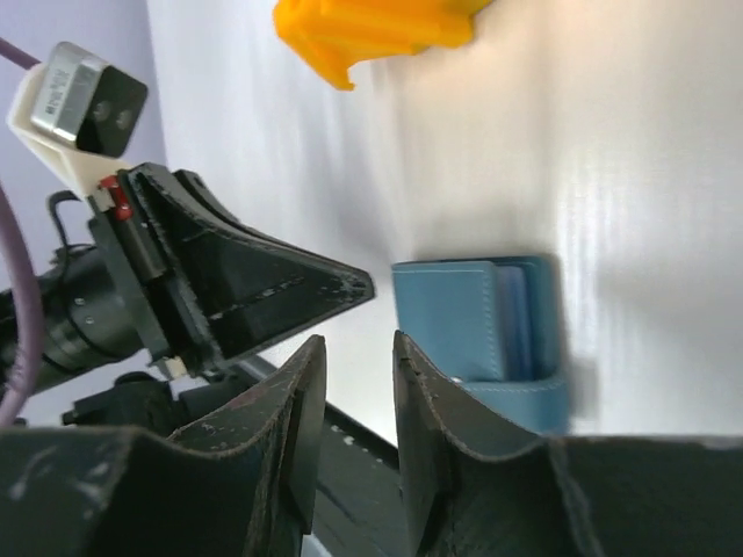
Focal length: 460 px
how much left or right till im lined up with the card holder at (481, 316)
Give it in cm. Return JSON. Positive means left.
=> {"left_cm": -4.7}
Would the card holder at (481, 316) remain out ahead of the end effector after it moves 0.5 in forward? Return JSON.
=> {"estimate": true}
